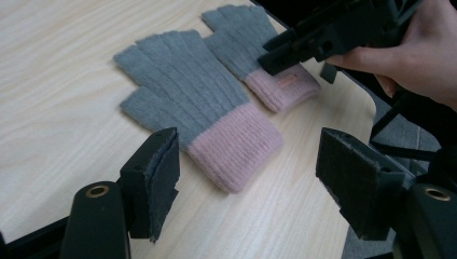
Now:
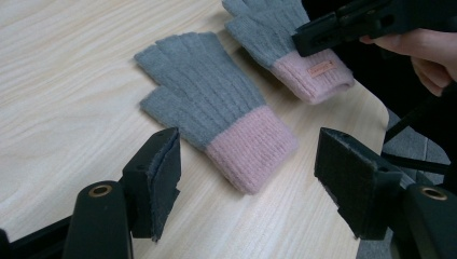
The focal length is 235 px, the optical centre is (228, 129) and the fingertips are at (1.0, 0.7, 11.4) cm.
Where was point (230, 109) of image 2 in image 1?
[212, 108]
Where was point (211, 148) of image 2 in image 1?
[193, 148]
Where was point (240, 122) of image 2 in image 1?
[223, 121]
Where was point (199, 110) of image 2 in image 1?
[181, 110]
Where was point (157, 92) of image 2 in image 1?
[138, 93]
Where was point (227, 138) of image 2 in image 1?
[209, 137]
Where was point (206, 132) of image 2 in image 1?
[187, 132]
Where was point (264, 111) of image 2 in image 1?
[248, 109]
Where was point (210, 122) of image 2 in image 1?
[192, 122]
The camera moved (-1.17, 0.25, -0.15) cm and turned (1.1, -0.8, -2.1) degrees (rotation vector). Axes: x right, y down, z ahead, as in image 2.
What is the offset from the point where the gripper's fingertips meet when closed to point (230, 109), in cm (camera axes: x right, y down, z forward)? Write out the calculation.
Same point in image 1: (212, 108)
Lens distortion: small
Without the rotation = (212, 108) rotated by (-1.1, 0.8, 2.1) degrees = (216, 112)
Shift in x = 216 − 230 = -14 px
Pixels from centre = 216 − 228 = -12 px
Depth = (focal length × move right − pixels from centre × move ahead) / shift = (235 × (-1.17) − (-12) × (-0.15)) / (-14) = (-274.95 − 1.8) / (-14) = -276.75 / (-14) = 19.8 cm
Right of the camera = (x − centre x) × depth / focal length = (230 − 228) × 19.8 / 235 = 0.2 cm
Down from the camera = (y − centre y) × depth / focal length = (109 − 129) × 19.8 / 235 = -1.7 cm
From the fingertips = (right, down, depth) − fingertips = (0.2, -1.7, 19.8) − (1.0, 0.7, 11.4) = (-0.8, -2.4, 8.4) cm
Between the fingers? no
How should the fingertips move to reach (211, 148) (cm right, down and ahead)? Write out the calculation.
Same point in image 1: (193, 148)
Lens distortion: small
Without the rotation = (193, 148) rotated by (-1.1, 0.8, 2.1) degrees = (196, 151)
Shift in x = 196 − 211 = -15 px
Pixels from centre = 196 − 228 = -32 px
Depth = (focal length × move right − pixels from centre × move ahead) / shift = (235 × (-1.17) − (-32) × (-0.15)) / (-15) = (-274.95 − 4.8) / (-15) = -279.75 / (-15) = 18.6 cm
Right of the camera = (x − centre x) × depth / focal length = (211 − 228) × 18.6 / 235 = -1.3 cm
Down from the camera = (y − centre y) × depth / focal length = (148 − 129) × 18.6 / 235 = 1.5 cm
From the fingertips = (right, down, depth) − fingertips = (-1.3, 1.5, 18.6) − (1.0, 0.7, 11.4) = (-2.3, 0.8, 7.2) cm
Between the fingers? no
